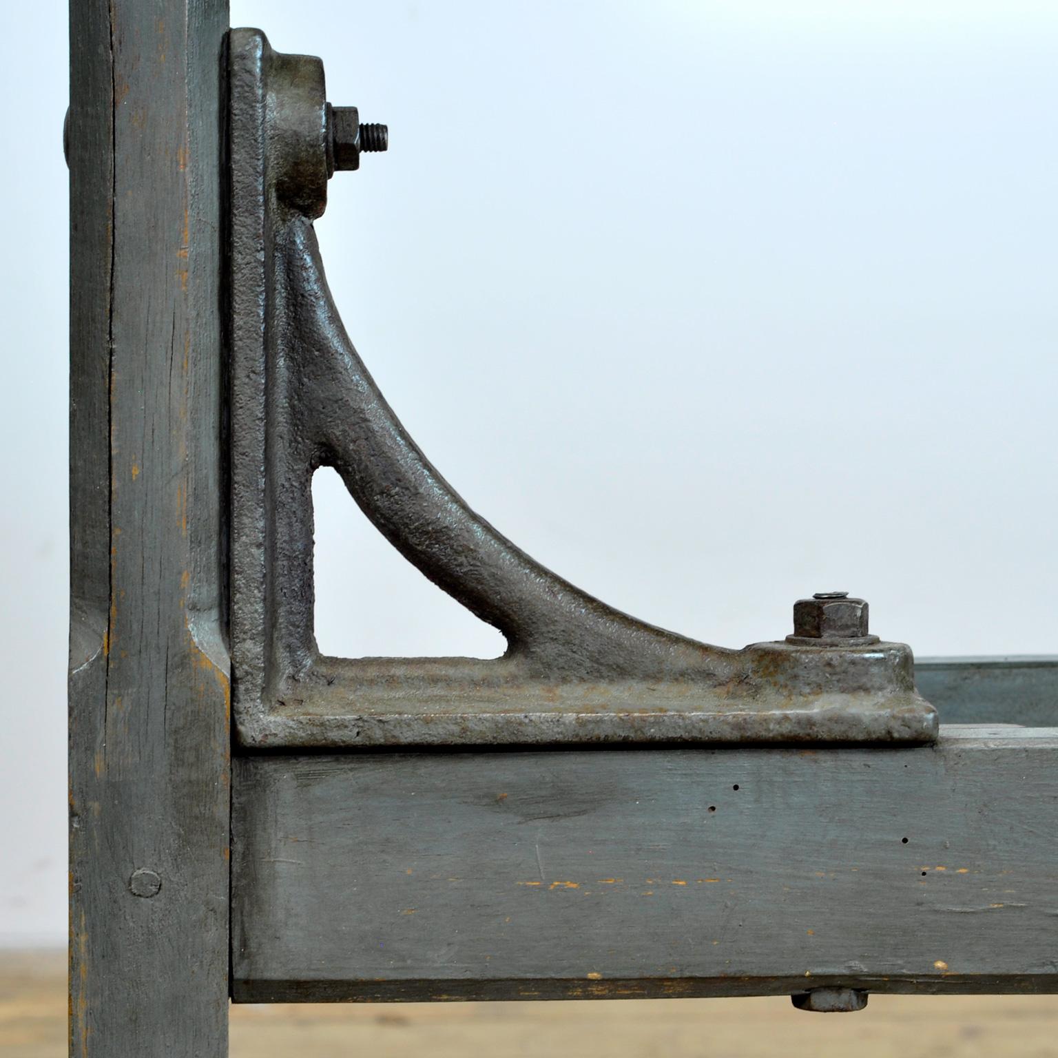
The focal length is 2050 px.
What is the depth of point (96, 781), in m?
0.525
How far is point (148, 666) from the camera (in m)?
0.525
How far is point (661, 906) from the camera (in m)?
0.536
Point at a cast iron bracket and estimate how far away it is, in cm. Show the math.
Position in the image: (441, 532)
Endpoints: (230, 146), (933, 738)
Size in the image = √((933 - 230)² + (738 - 146)²) = 919 px
Actual size ≈ 24.6 cm
Depth = focal length × actual size / size in the image = 2050 × 24.6 / 919 = 54.9 cm
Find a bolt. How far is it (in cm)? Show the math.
Position in the image: (831, 617)
Endpoints: (793, 617), (866, 617)
Size in the image = 866 - 793 = 73 px
Actual size ≈ 2.0 cm
Depth = focal length × actual size / size in the image = 2050 × 2.0 / 73 = 56.2 cm
